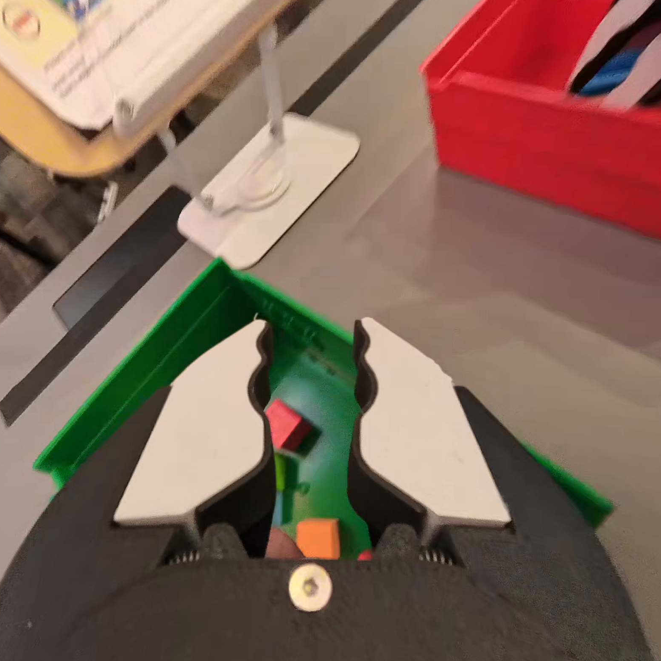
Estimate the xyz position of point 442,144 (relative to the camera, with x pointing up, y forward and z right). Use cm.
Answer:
(18.2, 35.7, 10.8)

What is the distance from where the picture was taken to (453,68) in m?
0.330

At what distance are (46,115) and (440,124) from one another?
0.328 metres

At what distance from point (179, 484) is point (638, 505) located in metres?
0.284

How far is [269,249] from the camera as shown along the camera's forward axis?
40.4 centimetres

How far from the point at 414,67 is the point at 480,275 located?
333 millimetres

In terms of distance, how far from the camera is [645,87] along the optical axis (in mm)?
264

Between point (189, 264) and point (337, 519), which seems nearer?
point (337, 519)

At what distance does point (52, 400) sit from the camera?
0.394m

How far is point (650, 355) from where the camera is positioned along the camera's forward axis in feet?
0.842

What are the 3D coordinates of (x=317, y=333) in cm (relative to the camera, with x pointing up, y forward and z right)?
(-0.3, 23.9, -1.0)

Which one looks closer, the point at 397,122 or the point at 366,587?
the point at 366,587

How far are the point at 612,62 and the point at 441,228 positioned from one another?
199 millimetres

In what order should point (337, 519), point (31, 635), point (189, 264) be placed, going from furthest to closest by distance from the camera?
point (189, 264)
point (337, 519)
point (31, 635)

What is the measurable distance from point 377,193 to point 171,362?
0.284 m

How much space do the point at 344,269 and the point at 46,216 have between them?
239.3cm

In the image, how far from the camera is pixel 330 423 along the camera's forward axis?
0.292 meters

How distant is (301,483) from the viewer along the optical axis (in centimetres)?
27.5

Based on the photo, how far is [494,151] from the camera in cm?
32.4

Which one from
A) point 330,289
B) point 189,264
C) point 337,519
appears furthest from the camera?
point 189,264

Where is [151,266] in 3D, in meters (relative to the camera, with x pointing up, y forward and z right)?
(0.084, 0.448, -0.240)

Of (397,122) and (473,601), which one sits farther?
(397,122)

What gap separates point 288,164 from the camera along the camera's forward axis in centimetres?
45.4
